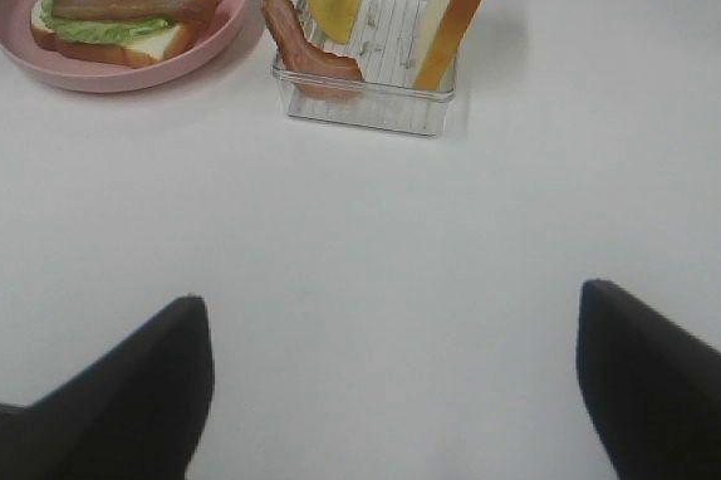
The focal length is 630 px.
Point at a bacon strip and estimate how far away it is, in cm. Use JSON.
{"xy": [79, 1], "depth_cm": 50.8}
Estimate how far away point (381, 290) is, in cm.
38.9
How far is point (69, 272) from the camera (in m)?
0.386
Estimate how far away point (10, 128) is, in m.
0.457
